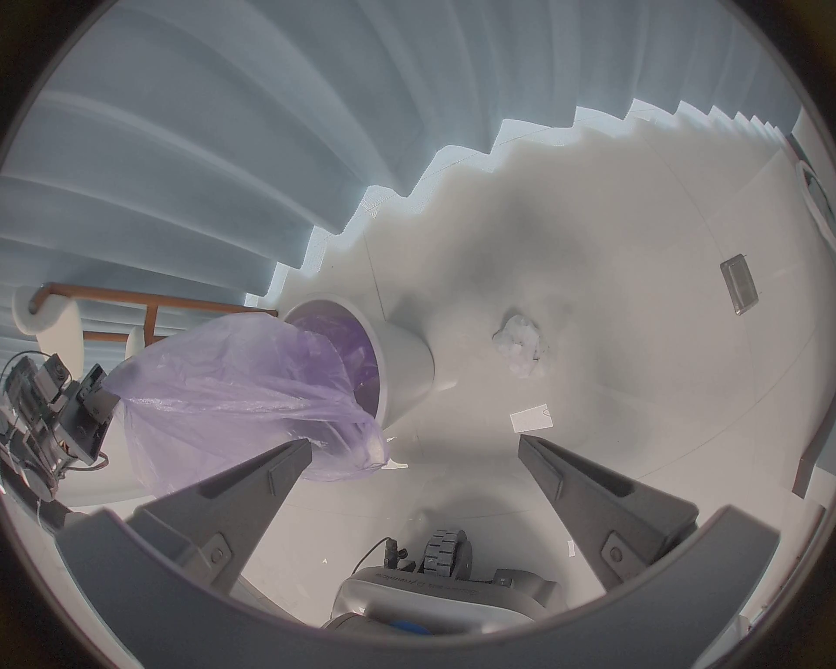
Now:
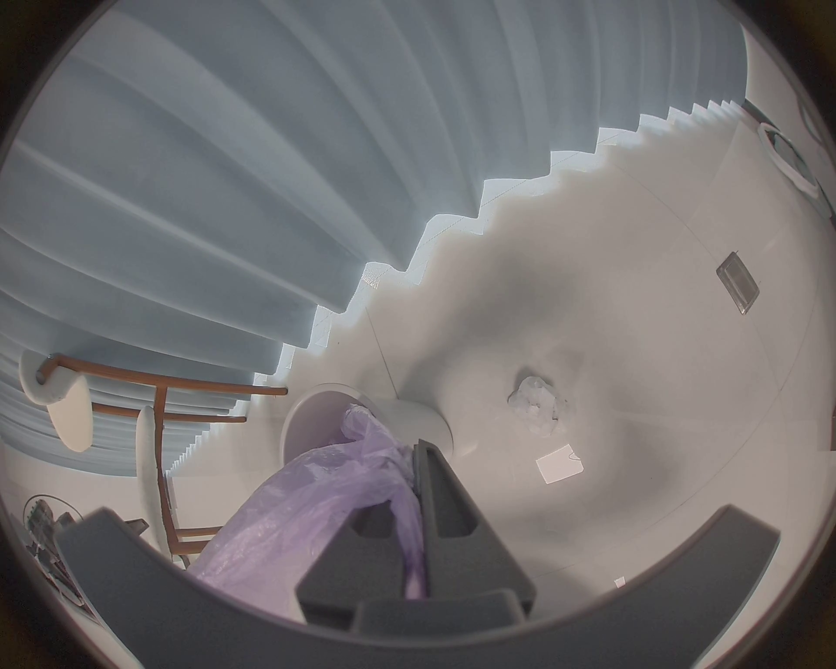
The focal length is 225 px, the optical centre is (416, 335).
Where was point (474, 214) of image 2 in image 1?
[487, 151]
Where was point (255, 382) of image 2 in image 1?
[246, 303]
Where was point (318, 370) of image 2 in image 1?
[310, 293]
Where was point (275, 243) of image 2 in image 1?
[276, 156]
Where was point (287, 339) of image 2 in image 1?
[281, 258]
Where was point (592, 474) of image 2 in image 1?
[562, 423]
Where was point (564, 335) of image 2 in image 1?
[558, 284]
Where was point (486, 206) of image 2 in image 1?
[500, 146]
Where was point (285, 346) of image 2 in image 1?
[278, 266]
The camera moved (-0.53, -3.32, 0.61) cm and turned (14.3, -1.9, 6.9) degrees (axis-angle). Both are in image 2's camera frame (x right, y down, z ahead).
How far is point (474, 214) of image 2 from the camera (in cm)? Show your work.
Same point in image 1: (487, 151)
Lens distortion: too large to triangulate
Estimated depth: about 47.8 cm
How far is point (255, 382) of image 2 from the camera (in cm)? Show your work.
Same point in image 1: (246, 303)
Lens distortion: too large to triangulate
Estimated depth: about 75.7 cm
